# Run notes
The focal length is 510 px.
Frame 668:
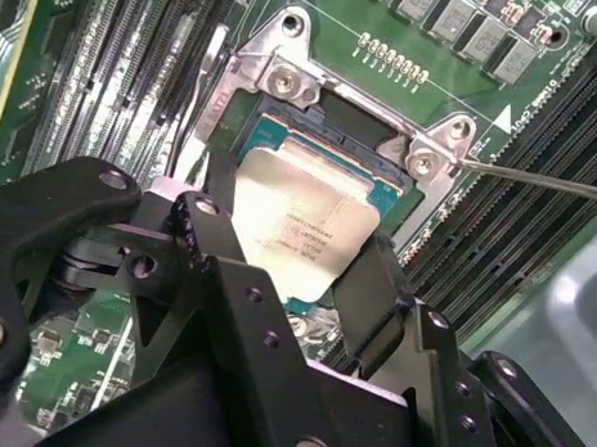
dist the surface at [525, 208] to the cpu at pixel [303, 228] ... 73 millimetres
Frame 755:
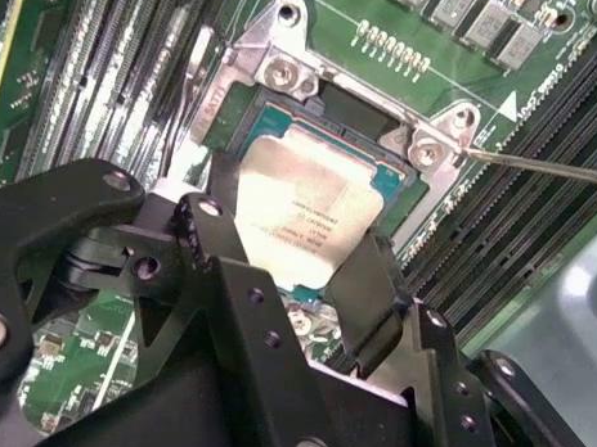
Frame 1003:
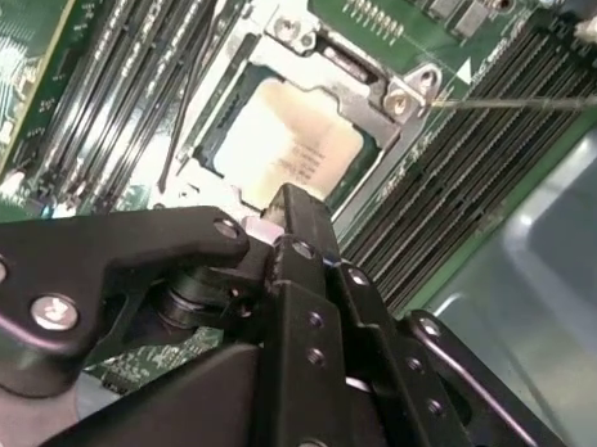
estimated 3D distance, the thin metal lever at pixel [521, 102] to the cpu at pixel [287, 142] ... 86 millimetres
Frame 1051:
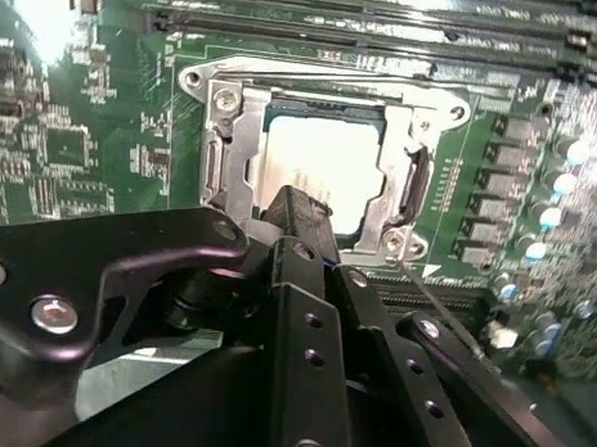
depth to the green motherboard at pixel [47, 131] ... 183 millimetres
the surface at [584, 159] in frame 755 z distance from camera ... 156 millimetres
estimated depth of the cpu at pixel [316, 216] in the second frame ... 152 millimetres
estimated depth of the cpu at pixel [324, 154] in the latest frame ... 186 millimetres
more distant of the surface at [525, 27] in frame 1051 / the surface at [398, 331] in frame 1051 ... the surface at [525, 27] in frame 1051
